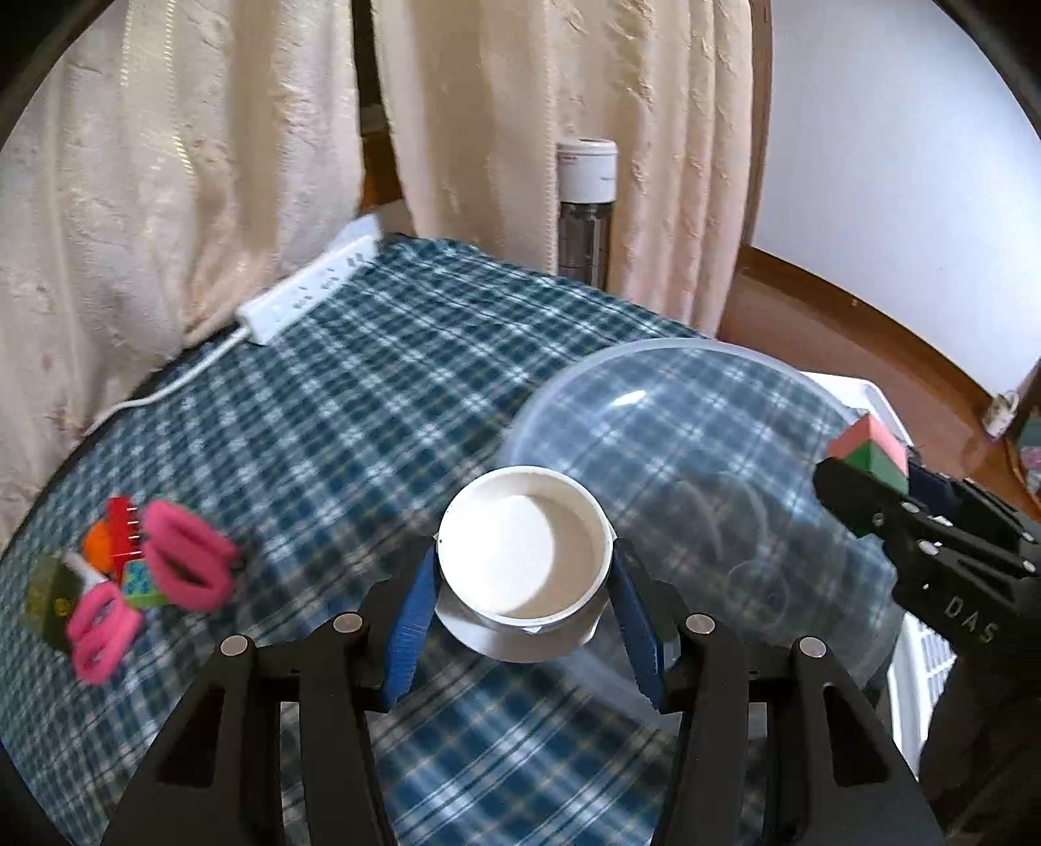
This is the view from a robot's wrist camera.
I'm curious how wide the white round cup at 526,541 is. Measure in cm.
4.9cm or so.
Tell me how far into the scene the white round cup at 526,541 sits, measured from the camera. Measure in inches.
Roughly 4.5in from the viewpoint.
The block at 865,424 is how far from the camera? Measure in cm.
It's about 12.5cm away.
